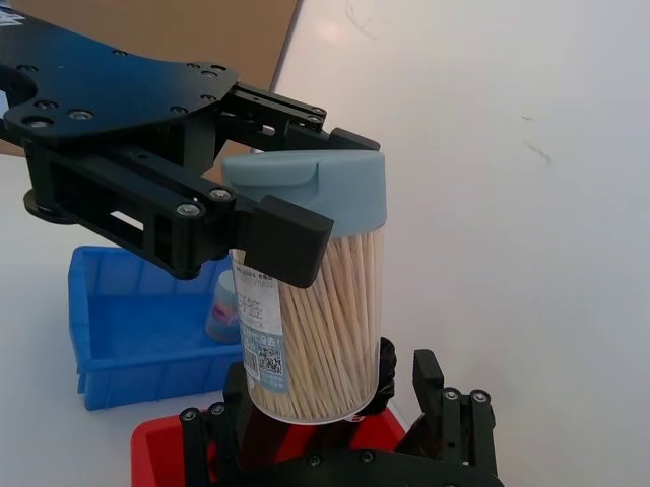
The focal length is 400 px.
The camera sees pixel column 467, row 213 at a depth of 45.4 cm.
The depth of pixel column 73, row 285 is 39.5 cm.
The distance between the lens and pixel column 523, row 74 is 40.6 cm.
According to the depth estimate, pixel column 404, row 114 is 53.7 cm from the camera.
